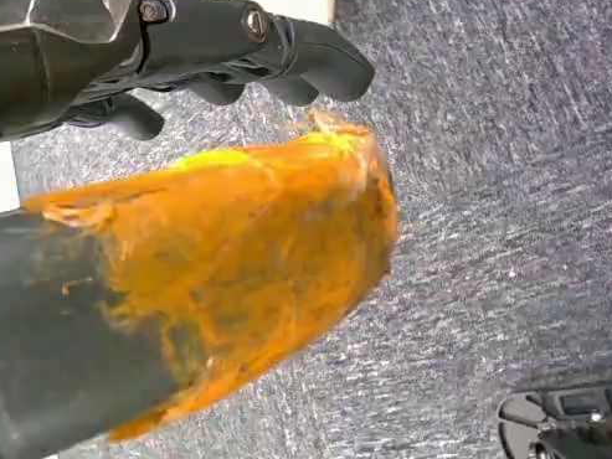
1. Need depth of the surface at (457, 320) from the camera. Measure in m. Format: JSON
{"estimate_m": 0.493}
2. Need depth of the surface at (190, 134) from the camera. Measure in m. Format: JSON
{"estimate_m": 0.687}
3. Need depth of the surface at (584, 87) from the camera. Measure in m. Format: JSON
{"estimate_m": 0.434}
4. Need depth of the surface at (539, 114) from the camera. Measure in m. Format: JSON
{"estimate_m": 0.452}
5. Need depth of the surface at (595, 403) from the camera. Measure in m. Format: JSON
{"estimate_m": 0.417}
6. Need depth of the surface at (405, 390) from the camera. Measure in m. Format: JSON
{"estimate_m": 0.524}
